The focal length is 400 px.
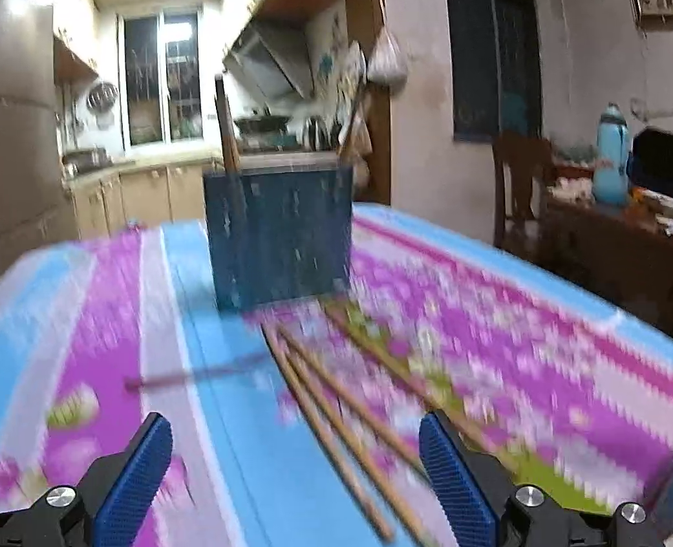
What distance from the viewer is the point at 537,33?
76.06 inches

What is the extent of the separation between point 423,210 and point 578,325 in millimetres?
1508

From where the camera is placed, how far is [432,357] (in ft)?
1.019

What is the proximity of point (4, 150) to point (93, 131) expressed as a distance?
8.908 feet

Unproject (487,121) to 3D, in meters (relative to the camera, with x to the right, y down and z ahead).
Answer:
(0.822, -0.823, 1.932)

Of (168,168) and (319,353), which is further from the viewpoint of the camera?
(168,168)

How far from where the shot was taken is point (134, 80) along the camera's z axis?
117.73 inches

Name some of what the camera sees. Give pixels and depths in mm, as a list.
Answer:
- thin dark utensil (192,375): 281 mm
- striped floral tablecloth (231,546): 149 mm
- chair (522,184): 1965 mm
- blue utensil holder (282,236): 367 mm

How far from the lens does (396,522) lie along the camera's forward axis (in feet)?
0.545

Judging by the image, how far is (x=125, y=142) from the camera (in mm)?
3057

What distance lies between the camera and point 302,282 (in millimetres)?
393

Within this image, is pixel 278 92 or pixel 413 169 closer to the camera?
pixel 413 169

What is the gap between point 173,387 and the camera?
0.868ft

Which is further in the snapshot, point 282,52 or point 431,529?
point 282,52

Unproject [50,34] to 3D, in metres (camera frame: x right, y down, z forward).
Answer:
(-0.916, -0.841, 0.895)

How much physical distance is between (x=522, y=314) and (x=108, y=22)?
3.910m

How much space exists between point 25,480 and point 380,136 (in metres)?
1.703

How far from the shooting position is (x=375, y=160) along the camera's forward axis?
67.08 inches
